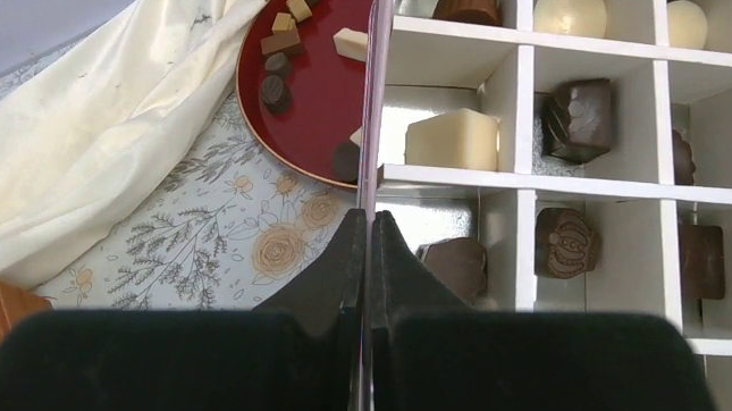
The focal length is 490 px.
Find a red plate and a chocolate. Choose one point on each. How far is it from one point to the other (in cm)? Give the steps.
Red plate: pixel (300, 134), depth ≈ 39.7 cm
Chocolate: pixel (568, 240), depth ≈ 17.5 cm
Offset across the image ≈ 14.0 cm
Depth offset = 39.7 - 17.5 = 22.2 cm
Straight-line distance = √(offset across the image² + depth offset²) = √(14.0² + 22.2²) = 26.2 cm
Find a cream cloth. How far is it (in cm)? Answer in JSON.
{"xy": [23, 192], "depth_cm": 39.3}
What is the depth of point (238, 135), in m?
0.41
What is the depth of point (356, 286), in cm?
8.8
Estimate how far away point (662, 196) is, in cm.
15.0
